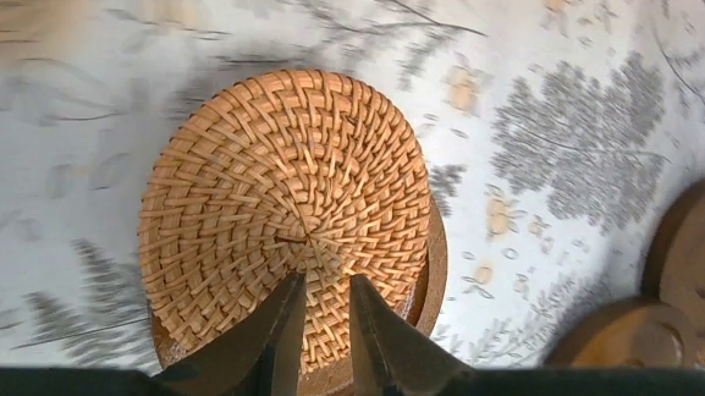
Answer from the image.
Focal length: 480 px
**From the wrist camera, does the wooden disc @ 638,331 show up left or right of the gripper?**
right

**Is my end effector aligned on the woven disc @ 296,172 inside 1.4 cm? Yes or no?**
no

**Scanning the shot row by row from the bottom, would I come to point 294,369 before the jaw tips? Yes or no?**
yes

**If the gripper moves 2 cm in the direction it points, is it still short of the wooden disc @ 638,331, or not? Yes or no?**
yes

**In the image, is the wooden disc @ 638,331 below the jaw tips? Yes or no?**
yes

